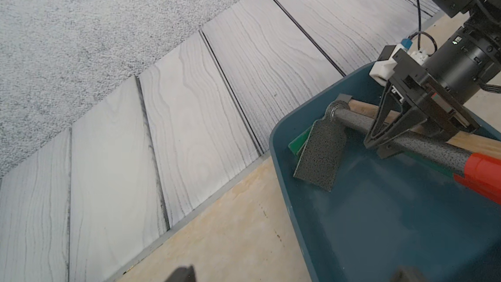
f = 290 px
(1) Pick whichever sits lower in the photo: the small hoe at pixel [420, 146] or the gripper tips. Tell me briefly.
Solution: In the photo, the gripper tips appear lower than the small hoe at pixel [420, 146].
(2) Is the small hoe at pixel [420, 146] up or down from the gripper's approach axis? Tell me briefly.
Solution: Move the gripper down.
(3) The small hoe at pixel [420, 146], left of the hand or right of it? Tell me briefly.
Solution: Right!
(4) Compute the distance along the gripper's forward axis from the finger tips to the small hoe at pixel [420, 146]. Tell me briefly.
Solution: About 188 mm, forward only.
